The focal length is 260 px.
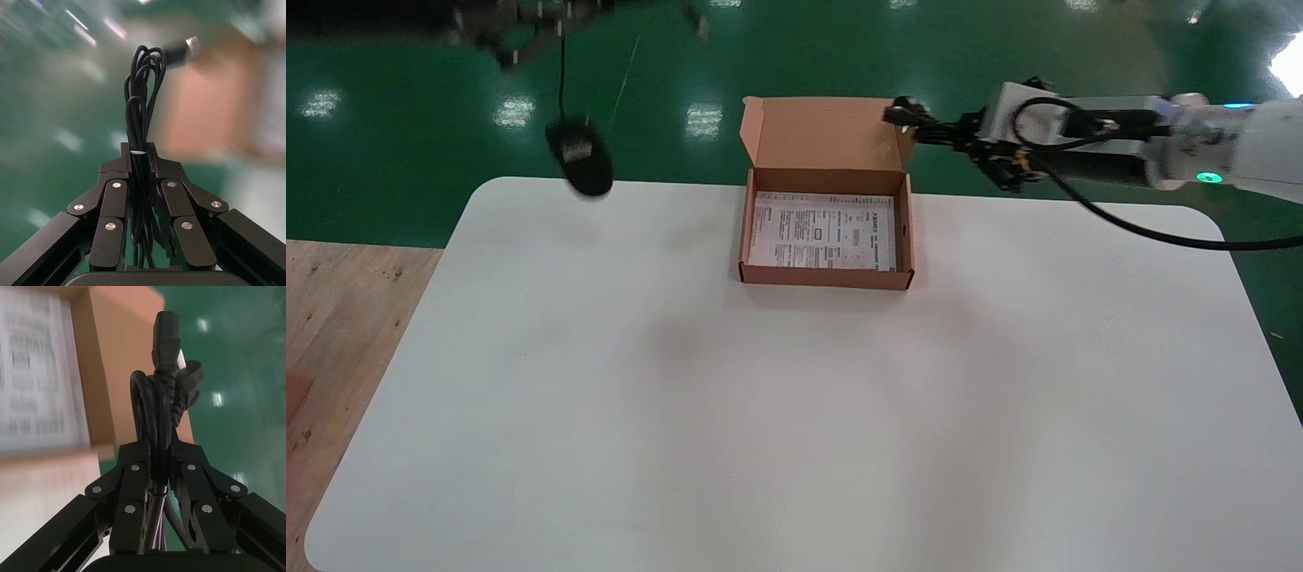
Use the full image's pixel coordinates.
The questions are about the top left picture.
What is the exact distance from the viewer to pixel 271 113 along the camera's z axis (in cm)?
49.9

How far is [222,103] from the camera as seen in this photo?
20.26 inches

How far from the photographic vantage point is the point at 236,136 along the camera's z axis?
512 millimetres

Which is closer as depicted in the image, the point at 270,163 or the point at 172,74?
the point at 270,163

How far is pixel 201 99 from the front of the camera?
553 mm

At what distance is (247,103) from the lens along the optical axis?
532 millimetres

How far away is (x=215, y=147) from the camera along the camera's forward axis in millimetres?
495

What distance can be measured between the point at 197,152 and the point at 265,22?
12.60 inches

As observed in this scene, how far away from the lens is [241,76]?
1.721ft

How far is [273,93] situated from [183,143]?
0.628 feet

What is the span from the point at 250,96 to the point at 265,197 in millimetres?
200

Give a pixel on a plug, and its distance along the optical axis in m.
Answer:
[189, 47], 0.599 m

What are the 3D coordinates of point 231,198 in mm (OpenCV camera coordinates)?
(163, 104, 498)

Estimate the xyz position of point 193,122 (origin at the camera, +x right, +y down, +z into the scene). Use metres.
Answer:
(0.102, -0.043, 0.546)

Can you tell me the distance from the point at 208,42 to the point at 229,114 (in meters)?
0.193

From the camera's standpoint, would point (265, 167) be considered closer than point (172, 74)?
Yes

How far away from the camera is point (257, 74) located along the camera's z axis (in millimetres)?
540
